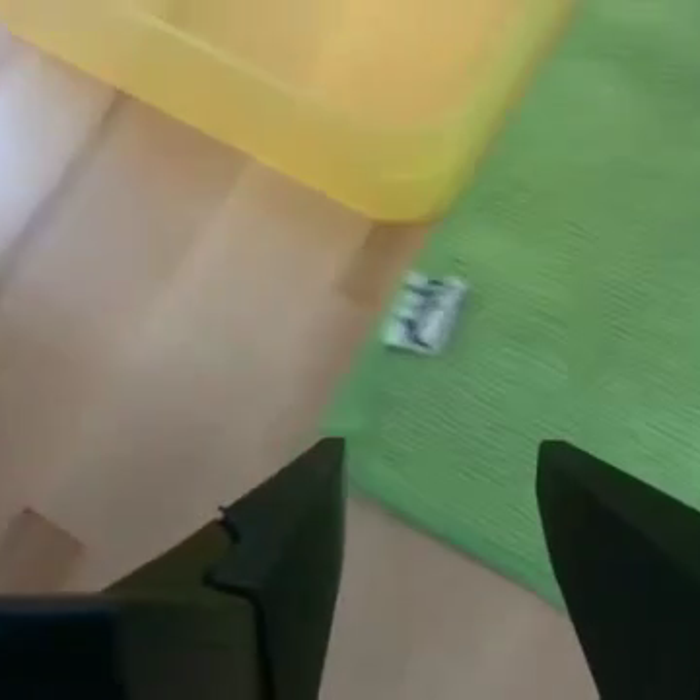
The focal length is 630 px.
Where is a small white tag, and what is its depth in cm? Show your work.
Pixel: (422, 310)
Opposite edges: (408, 353), (438, 276)
Size in pixels = √((438 − 408)² + (353 − 276)²) = 83 px
Physical size ≈ 2.4 cm
Distance from the camera = focal length × physical size ÷ size in pixels = 630 × 2.4 ÷ 83 = 18.2 cm
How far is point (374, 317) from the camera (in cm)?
17.9
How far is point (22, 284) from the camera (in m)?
0.186
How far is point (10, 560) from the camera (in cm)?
17.1
